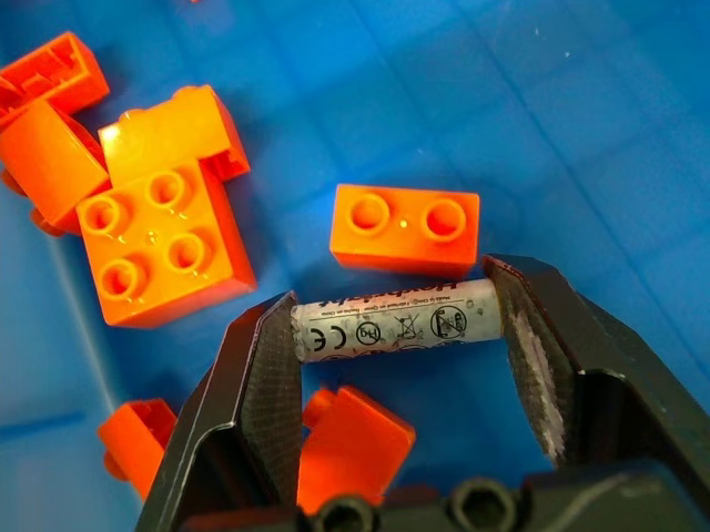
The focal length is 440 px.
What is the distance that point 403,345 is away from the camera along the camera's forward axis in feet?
0.323

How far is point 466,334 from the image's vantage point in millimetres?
97

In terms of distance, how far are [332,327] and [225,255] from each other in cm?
2.9

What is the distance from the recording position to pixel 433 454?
101 mm

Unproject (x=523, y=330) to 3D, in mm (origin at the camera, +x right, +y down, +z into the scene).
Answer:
(33, 12, 82)

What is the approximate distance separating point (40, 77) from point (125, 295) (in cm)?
7.5

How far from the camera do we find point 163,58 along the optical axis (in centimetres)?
13.0

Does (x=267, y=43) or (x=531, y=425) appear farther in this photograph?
(x=267, y=43)

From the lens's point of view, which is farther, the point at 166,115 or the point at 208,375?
the point at 166,115

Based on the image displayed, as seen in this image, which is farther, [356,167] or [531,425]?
[356,167]

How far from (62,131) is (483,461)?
0.134m

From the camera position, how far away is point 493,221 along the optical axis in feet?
0.366

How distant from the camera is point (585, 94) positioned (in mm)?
114

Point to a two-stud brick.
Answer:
(405, 229)

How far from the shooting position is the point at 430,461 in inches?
3.97

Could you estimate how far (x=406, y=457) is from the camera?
102 mm

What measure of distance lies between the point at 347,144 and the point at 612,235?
7.1 cm

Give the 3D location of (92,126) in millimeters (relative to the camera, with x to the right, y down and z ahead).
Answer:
(-75, -41, 126)
